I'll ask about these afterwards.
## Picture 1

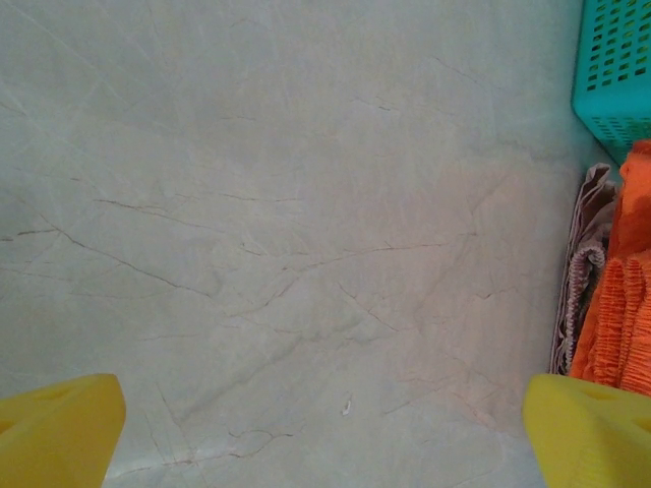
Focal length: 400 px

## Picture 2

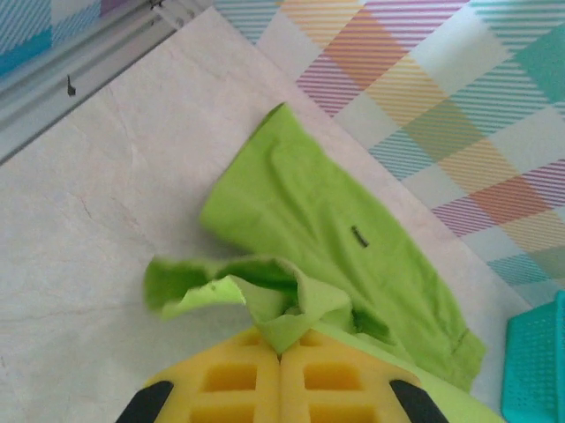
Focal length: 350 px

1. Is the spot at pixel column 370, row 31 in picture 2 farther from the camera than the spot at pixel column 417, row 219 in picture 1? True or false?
True
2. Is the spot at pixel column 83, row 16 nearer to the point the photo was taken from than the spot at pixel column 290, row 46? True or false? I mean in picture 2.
True
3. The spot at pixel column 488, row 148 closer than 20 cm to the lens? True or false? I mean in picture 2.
False
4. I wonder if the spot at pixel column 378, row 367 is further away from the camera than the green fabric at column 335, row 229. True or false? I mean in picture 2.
False
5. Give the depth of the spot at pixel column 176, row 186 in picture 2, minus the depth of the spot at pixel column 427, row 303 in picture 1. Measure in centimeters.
15.5 cm
